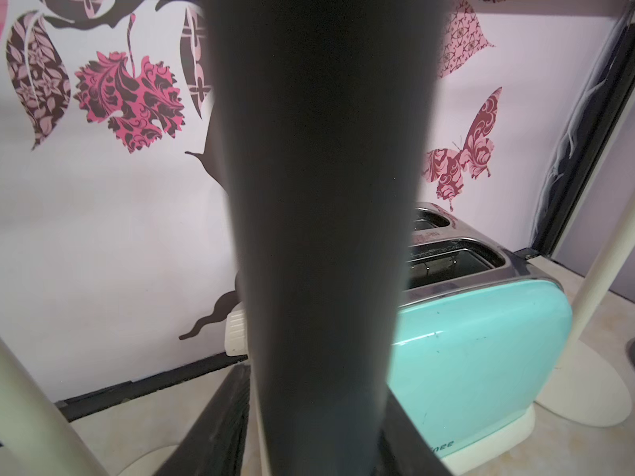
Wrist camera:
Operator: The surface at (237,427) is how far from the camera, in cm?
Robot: 7.8 cm
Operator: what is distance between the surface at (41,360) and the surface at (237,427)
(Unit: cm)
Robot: 37.2 cm
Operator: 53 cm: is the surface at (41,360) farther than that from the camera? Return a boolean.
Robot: false
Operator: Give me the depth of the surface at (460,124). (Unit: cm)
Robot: 41.5 cm
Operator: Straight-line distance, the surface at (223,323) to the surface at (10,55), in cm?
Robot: 32.5 cm
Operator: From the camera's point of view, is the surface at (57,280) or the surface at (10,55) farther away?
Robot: the surface at (57,280)
